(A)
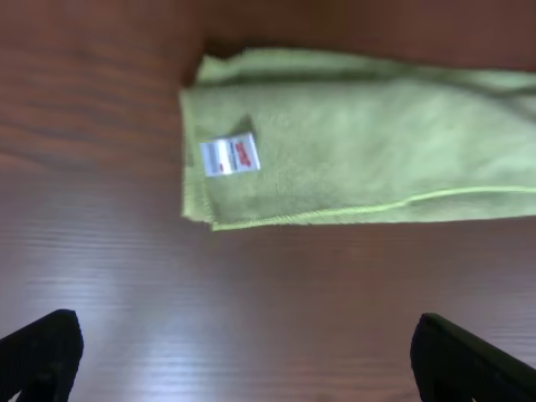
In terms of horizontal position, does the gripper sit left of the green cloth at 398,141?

yes

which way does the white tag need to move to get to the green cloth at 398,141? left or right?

right

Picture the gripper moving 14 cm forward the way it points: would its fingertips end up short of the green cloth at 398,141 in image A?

yes

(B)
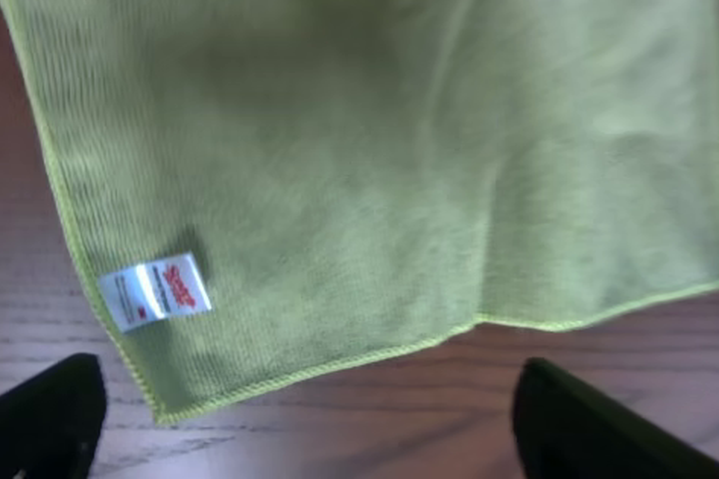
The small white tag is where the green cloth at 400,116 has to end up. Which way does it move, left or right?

left

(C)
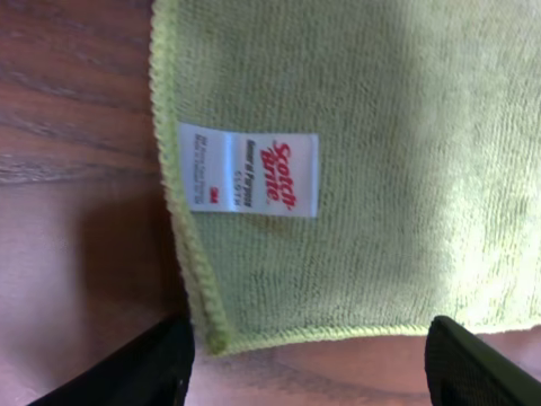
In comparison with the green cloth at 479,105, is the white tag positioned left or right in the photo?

left

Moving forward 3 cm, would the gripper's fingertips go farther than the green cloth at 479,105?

no

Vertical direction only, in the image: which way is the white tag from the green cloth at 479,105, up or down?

down

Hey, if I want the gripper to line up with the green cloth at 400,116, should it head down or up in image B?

up

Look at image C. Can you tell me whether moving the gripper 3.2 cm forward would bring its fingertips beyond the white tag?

yes

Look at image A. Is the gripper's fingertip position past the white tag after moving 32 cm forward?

yes

